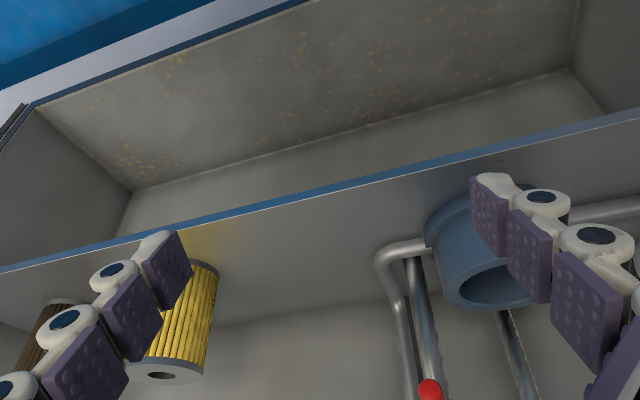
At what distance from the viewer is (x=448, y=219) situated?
11.68 inches

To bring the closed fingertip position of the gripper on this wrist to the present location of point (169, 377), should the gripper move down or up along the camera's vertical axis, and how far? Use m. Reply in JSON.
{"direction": "down", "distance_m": 0.150}

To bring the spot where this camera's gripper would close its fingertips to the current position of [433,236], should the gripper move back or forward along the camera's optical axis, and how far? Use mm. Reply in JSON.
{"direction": "forward", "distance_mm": 166}

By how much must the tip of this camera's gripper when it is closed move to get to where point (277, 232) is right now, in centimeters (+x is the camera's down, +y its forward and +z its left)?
(1.8, 18.4, 3.9)

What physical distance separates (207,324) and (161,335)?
45 mm

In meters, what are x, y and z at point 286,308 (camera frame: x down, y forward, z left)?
(0.136, 0.462, 0.042)

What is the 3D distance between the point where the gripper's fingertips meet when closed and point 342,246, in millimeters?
208

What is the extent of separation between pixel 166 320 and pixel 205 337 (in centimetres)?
4.2

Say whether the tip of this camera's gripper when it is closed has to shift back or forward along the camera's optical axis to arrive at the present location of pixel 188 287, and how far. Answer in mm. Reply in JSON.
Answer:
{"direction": "forward", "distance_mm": 199}

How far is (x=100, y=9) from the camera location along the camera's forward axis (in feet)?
3.617

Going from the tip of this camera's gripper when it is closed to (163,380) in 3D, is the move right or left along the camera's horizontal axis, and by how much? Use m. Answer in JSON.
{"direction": "left", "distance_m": 0.145}

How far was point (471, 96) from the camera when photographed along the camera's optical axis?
0.601 meters

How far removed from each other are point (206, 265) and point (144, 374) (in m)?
0.107

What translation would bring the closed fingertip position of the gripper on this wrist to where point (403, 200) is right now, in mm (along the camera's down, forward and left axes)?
(-11, 152, -67)

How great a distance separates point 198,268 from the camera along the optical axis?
0.365 meters

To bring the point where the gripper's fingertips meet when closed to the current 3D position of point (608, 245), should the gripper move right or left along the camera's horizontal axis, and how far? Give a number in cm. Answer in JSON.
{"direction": "right", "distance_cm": 6.6}

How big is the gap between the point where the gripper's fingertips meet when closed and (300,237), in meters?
0.193

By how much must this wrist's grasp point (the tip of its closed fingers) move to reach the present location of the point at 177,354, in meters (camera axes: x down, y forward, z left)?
(0.119, 0.162, 0.121)

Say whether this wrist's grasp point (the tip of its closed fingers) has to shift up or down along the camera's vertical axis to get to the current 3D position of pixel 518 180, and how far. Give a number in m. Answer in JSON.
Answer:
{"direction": "up", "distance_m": 0.026}

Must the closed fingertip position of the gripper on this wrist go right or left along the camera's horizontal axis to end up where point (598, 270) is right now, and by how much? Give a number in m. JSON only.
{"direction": "right", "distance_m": 0.061}
